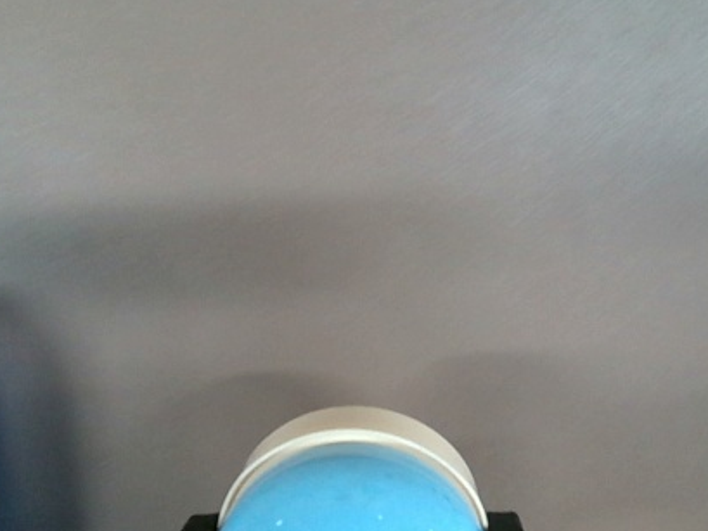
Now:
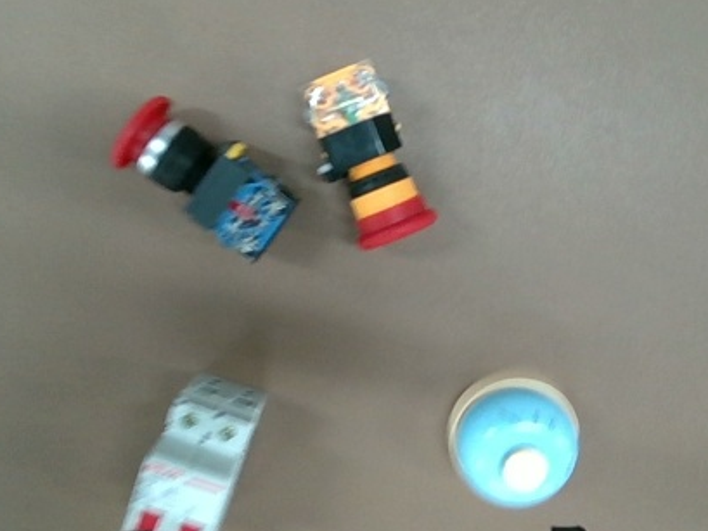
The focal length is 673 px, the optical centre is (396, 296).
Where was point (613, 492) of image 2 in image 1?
out of view
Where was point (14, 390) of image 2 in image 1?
out of view
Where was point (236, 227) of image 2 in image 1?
out of view
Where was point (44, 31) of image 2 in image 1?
out of view
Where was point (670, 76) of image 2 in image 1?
out of view
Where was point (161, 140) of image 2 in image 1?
out of view
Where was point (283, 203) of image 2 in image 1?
out of view
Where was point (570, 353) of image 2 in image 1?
out of view
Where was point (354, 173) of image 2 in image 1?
out of view
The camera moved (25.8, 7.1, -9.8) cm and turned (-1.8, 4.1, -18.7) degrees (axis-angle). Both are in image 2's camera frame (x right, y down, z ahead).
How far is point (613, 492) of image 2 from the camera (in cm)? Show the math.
Match in image 1: out of view, so can't triangulate
Depth by eye ≈ 35.4 cm
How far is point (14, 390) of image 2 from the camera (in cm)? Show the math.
Match in image 1: out of view, so can't triangulate
Depth by eye ≈ 33.7 cm
